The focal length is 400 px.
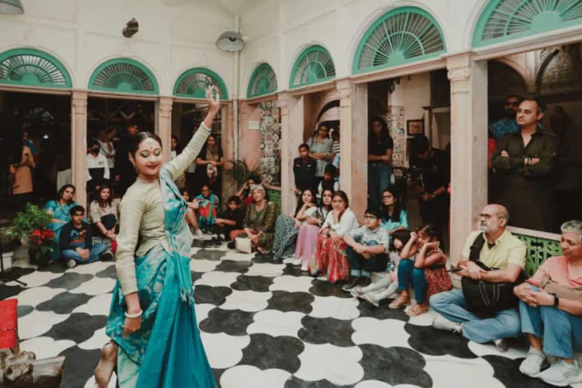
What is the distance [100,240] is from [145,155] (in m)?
4.96

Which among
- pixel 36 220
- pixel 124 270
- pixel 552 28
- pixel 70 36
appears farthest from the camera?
pixel 70 36

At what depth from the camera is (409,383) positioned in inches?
107

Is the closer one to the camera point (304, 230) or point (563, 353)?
point (563, 353)

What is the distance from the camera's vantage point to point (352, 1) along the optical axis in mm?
5445

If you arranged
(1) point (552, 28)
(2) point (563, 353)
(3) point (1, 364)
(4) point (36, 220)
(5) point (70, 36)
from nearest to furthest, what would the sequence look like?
(3) point (1, 364), (2) point (563, 353), (1) point (552, 28), (4) point (36, 220), (5) point (70, 36)

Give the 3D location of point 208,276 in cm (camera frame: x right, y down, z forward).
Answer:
(-106, 106, 516)

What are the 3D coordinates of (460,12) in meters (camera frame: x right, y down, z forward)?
(1.76, -1.89, 4.17)

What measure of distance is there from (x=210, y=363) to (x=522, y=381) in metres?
2.20

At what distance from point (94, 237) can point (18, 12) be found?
3.30m

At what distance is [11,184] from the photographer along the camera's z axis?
6.92 metres

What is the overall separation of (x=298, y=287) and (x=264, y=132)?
14.1ft

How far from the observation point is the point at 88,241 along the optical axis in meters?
5.93

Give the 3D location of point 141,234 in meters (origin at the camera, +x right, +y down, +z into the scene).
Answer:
(-0.73, 0.20, 1.97)

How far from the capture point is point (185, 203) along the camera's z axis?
6.61 feet

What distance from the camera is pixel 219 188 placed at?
859 cm

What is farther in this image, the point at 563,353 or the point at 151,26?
the point at 151,26

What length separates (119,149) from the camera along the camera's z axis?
8938 mm

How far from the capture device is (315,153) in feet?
21.6

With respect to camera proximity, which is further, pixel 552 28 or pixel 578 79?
pixel 578 79

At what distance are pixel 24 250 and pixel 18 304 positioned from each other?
77.8 inches

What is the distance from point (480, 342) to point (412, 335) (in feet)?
1.76

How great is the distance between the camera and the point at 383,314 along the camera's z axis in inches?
155
